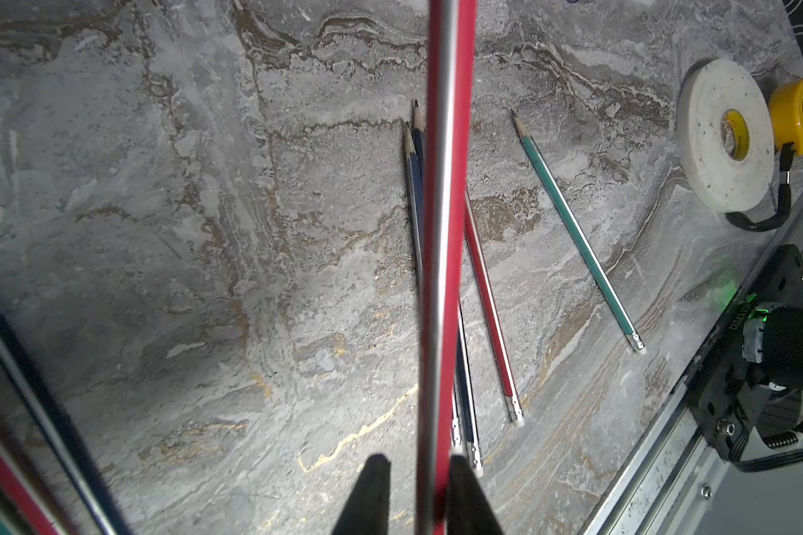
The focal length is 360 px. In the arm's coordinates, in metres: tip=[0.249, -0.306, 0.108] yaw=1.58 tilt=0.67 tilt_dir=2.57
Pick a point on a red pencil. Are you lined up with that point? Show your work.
Red pencil: pixel (443, 248)
Spot straight below the gripper: (420, 479)
Error right in the image ≈ -0.009 m (measured in the arm's xy plane; from this camera angle, the point appears right of the landing spot)
Error up in the image ≈ 0.053 m
Image right, in the arm's axes = (cos(yaw), sin(yaw)) = (cos(1.58), sin(1.58)) = (-0.009, 1.000)
Image up, in the arm's axes = (-sin(yaw), cos(yaw)) = (-1.000, -0.009)
Move = error right × image right + error up × image up = -0.009 × (-0.009, 1.000) + 0.053 × (-1.000, -0.009) = (-0.053, -0.009) m
Goal = tip + move = (0.249, -0.306) + (-0.053, -0.009) = (0.196, -0.315) m
Length of the move = √((-0.053)² + (-0.009)²) = 0.054 m
Lined up (within 0.02 m)? 0.054 ≥ 0.02, so no
